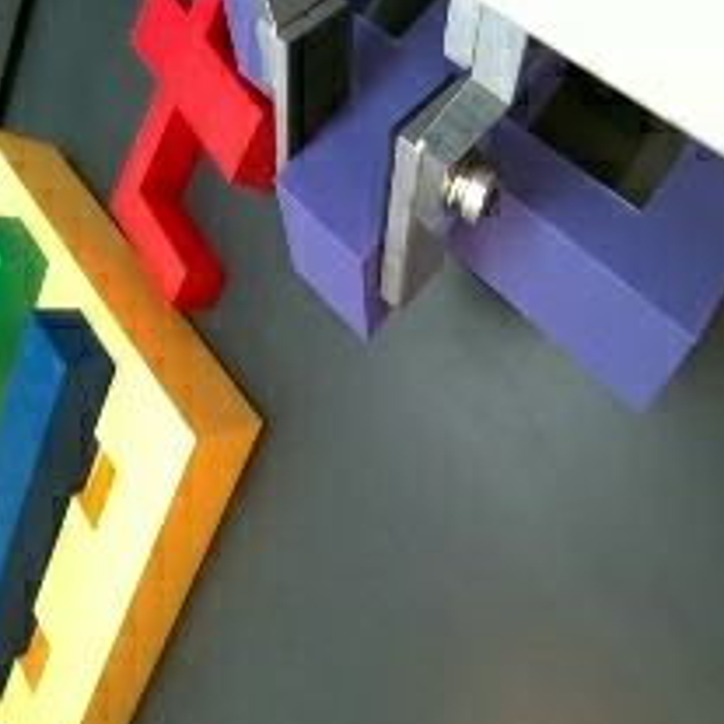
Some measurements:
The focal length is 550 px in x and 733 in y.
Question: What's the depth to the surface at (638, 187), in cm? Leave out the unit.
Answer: 20.9

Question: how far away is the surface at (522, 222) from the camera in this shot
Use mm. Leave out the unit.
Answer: 148

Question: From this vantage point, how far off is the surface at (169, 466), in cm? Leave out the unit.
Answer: 25.6

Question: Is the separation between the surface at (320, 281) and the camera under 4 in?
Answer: no

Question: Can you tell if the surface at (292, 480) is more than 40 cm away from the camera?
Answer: no

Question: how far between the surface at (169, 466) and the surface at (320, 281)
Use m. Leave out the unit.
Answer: 0.134

